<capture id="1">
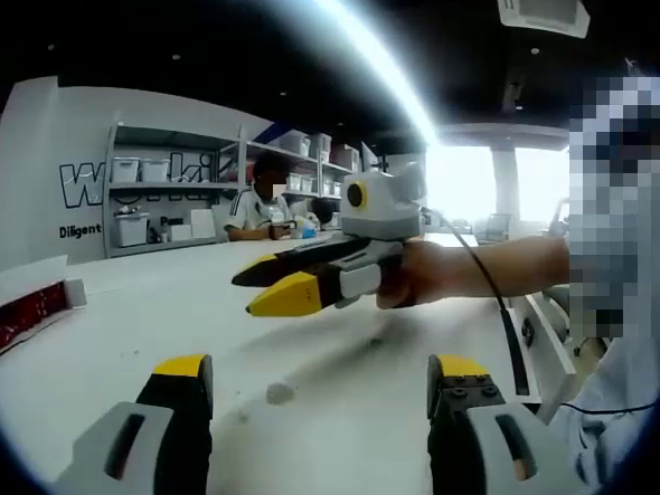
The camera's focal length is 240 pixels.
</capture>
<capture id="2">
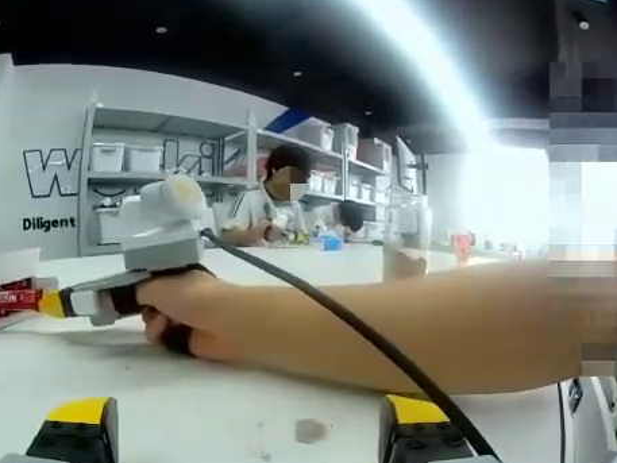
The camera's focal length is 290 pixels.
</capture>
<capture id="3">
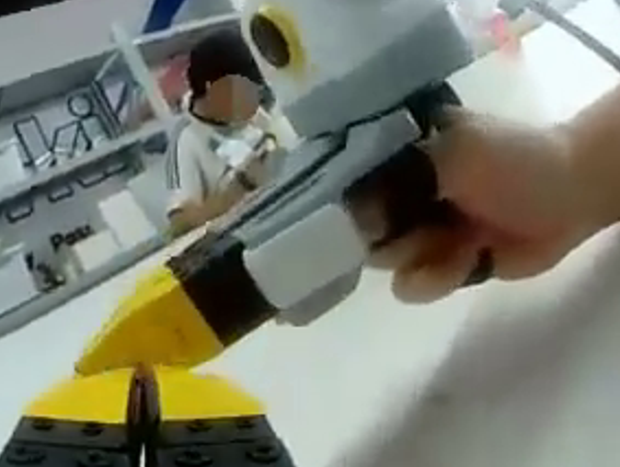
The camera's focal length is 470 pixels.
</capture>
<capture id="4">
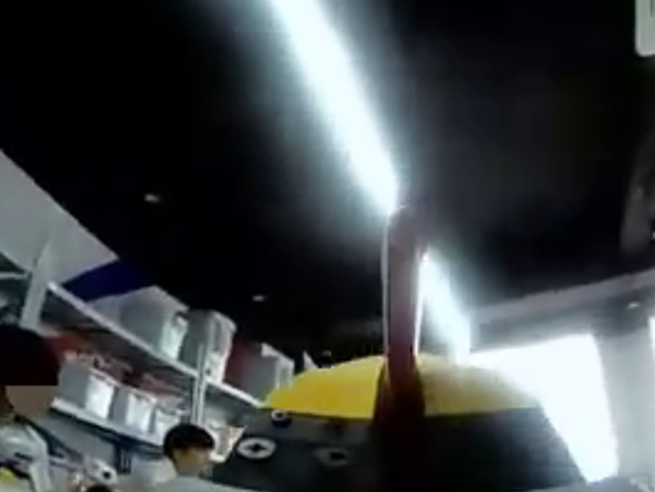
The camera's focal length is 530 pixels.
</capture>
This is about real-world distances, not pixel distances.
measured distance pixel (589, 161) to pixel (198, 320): 288cm
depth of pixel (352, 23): 201cm
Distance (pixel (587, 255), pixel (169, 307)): 324cm
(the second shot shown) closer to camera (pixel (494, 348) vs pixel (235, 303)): pixel (494, 348)
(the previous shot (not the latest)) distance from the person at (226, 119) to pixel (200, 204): 28cm
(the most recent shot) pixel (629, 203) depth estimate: 301cm
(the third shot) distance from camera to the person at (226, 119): 137cm
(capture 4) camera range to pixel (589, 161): 266cm
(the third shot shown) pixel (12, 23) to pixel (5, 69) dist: 39cm
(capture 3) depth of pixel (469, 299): 26cm
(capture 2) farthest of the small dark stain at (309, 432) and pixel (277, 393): pixel (277, 393)
